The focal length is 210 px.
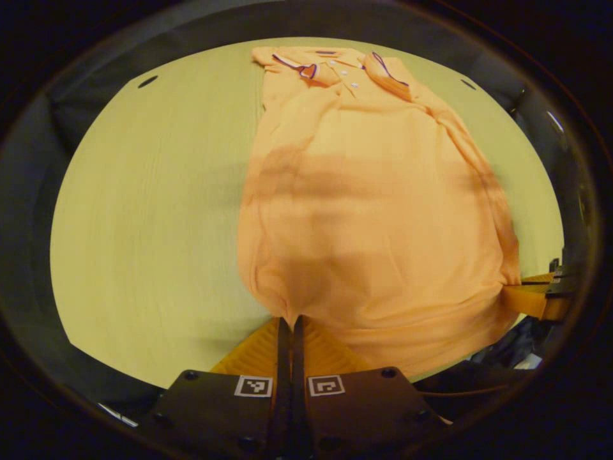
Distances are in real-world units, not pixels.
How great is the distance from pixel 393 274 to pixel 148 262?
0.710 ft

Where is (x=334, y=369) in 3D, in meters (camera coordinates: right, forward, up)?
(0.015, 0.073, -0.073)

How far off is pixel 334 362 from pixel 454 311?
14.5 centimetres

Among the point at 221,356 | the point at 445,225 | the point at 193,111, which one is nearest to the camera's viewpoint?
the point at 221,356

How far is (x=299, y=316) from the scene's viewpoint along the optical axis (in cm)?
13.4

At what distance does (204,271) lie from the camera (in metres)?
0.15

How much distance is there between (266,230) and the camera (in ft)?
0.49

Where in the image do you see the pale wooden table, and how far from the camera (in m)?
[149, 223], 0.156 m

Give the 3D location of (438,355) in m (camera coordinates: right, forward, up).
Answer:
(0.134, 0.130, -0.136)

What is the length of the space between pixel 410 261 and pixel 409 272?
0.40 inches

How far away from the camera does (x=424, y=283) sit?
0.15 m

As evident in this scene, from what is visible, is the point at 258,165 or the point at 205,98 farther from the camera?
the point at 205,98

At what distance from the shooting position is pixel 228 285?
5.81 inches

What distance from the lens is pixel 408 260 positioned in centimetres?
15.0

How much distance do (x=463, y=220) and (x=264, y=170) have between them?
0.648 feet

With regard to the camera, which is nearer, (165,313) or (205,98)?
(165,313)

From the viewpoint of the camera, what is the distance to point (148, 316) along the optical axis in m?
0.13

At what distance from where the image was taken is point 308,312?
5.38 inches
